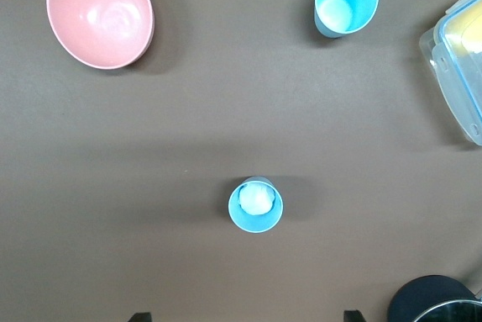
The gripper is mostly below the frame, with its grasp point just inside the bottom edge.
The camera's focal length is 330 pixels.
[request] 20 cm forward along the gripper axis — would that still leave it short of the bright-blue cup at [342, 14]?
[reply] yes
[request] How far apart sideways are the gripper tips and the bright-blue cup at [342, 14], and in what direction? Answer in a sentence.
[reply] Seen from the wrist camera, the bright-blue cup at [342, 14] is offset from the fingertips by 11 cm right.
